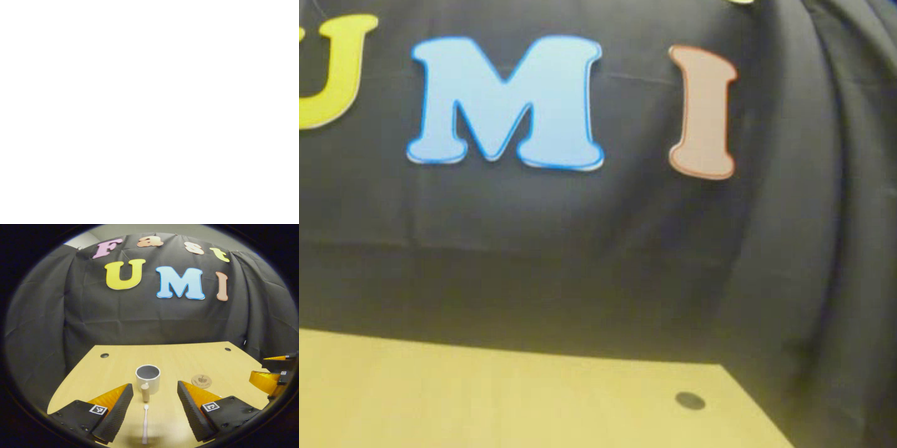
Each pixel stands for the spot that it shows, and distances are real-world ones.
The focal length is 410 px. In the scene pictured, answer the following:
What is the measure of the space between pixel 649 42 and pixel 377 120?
59.4cm

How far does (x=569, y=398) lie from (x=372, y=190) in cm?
56.1

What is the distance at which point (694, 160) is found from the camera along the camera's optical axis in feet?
2.701

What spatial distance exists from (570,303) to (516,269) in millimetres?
135

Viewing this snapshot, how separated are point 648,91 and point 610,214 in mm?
306

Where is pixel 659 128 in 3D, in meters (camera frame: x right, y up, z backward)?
(0.137, 0.223, -0.804)

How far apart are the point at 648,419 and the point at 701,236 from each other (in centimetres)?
44.7

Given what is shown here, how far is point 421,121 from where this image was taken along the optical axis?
0.707 meters

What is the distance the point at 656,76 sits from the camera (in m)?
0.800

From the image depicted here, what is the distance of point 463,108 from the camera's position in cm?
72.1

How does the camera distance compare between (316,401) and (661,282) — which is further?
(661,282)

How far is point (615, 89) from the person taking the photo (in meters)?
0.781

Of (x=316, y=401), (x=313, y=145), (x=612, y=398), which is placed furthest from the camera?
(x=313, y=145)

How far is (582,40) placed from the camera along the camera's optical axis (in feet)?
2.507

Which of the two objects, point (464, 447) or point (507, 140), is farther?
point (507, 140)

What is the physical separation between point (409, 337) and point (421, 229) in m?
0.257

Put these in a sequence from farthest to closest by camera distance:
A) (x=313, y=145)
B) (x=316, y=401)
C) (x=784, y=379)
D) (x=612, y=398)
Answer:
(x=784, y=379) > (x=313, y=145) > (x=612, y=398) > (x=316, y=401)

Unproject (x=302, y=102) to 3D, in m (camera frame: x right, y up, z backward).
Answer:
(-0.562, 0.335, -0.647)

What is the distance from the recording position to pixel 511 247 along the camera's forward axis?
75.3 centimetres

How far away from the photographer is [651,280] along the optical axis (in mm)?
820

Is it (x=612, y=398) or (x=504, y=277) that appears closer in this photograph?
(x=612, y=398)

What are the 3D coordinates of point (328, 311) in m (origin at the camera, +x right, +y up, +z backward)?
(-0.546, -0.188, -0.669)

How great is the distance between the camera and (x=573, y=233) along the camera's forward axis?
0.776 metres
